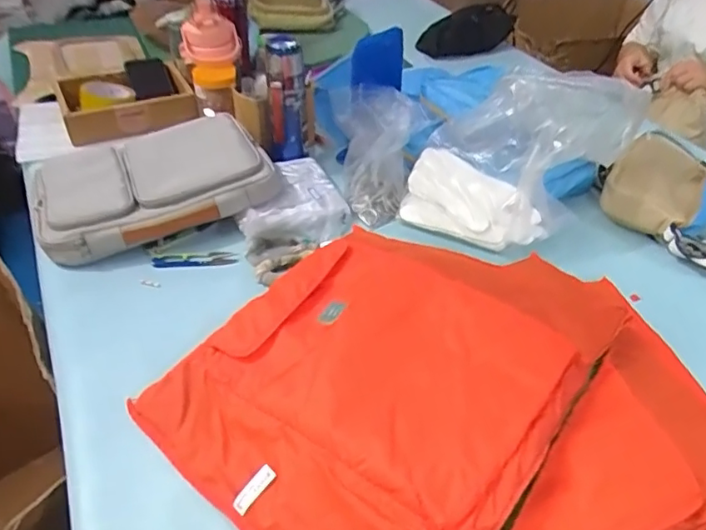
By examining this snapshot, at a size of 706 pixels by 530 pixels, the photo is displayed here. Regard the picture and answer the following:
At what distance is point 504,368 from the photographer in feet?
1.87

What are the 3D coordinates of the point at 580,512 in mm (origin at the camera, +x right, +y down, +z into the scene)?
(208, 225, 506)

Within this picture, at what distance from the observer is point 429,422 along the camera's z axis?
0.53m

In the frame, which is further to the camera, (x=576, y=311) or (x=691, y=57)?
(x=691, y=57)

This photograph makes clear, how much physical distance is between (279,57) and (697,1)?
102.1 cm

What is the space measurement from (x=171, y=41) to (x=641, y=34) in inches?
45.84

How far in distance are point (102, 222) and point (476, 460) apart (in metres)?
0.56

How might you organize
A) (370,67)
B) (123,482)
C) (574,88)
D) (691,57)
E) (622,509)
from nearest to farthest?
(622,509), (123,482), (574,88), (370,67), (691,57)

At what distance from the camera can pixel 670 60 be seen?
128.7 cm

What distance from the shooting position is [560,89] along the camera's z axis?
80.5 centimetres

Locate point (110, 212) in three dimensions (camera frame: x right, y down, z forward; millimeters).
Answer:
(-324, -71, 769)

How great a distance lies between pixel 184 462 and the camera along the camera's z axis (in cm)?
57.3

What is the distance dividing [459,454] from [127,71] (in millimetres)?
890

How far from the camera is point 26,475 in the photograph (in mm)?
1181

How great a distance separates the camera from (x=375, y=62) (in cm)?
106.0

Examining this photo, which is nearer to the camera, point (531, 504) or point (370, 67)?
point (531, 504)

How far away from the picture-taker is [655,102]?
1.24 meters

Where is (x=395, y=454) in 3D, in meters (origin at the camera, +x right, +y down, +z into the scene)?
(0.039, 0.171, 0.509)

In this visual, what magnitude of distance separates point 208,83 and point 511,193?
53.5 centimetres

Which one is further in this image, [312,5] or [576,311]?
[312,5]

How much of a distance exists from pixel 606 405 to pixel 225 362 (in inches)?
16.12

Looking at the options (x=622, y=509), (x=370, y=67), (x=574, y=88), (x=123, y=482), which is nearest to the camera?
(x=622, y=509)

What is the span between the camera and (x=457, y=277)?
2.219 feet
